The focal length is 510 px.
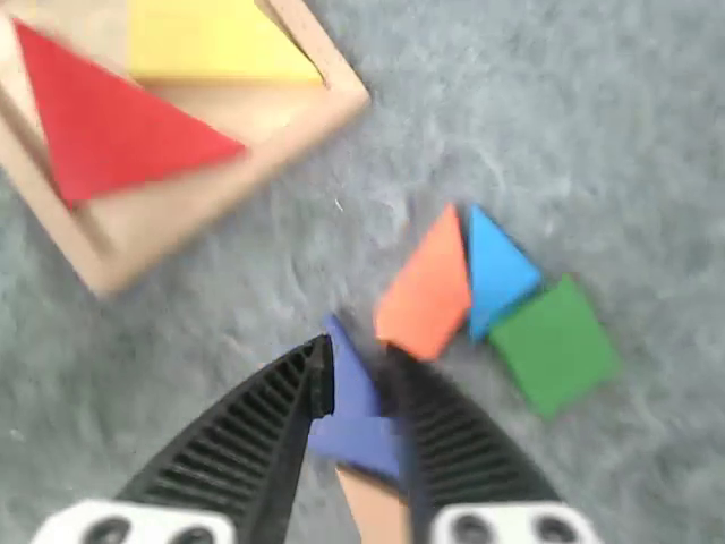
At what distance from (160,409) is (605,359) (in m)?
0.161

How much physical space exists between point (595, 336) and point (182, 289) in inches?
5.87

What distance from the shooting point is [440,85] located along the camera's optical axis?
0.620 feet

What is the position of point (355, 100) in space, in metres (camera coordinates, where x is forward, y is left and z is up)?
(0.189, 0.007, 0.063)

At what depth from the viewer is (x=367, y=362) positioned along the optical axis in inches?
7.44

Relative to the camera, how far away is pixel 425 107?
0.620 feet

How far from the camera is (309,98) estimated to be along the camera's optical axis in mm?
189

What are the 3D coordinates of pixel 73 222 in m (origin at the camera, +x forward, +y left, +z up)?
(0.187, 0.110, 0.018)

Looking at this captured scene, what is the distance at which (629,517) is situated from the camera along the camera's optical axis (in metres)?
0.185

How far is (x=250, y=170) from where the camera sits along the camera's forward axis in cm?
18.8

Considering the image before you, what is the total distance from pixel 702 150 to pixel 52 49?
0.774 ft

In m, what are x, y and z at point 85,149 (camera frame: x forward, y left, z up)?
(0.180, 0.102, 0.043)

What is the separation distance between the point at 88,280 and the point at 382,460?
0.123 meters

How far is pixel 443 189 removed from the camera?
0.618 ft

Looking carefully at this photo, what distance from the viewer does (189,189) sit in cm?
18.8

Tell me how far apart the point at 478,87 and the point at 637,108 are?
0.058 metres

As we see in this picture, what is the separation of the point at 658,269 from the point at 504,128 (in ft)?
0.249

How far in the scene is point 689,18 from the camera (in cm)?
18.9
